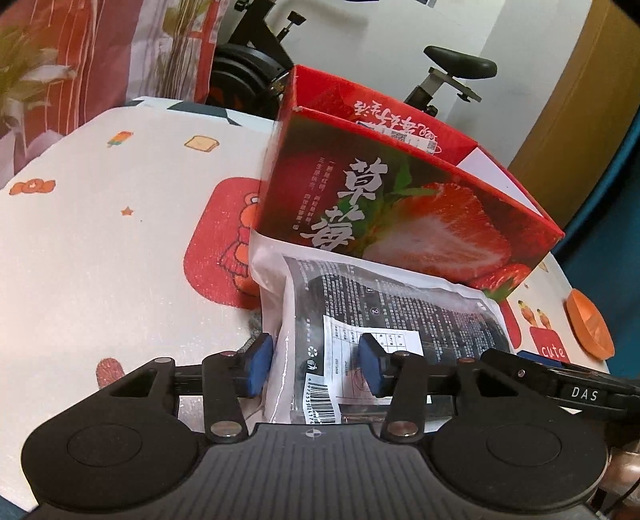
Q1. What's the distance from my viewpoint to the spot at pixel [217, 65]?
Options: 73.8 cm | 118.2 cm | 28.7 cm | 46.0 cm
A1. 73.8 cm

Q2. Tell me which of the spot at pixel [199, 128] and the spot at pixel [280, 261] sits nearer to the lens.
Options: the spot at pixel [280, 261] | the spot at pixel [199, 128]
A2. the spot at pixel [280, 261]

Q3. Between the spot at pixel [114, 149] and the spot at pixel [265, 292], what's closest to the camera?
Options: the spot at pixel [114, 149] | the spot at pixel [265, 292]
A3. the spot at pixel [265, 292]

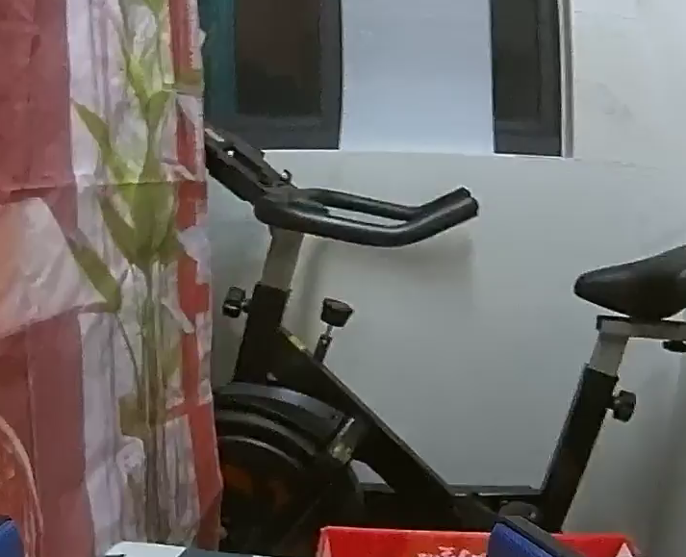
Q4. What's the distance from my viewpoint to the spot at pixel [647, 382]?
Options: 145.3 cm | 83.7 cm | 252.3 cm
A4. 145.3 cm

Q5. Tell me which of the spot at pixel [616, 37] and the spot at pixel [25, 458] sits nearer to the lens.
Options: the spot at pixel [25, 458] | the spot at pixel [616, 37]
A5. the spot at pixel [25, 458]

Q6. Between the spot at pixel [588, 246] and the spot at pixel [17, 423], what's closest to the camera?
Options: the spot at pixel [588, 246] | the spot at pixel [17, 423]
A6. the spot at pixel [17, 423]

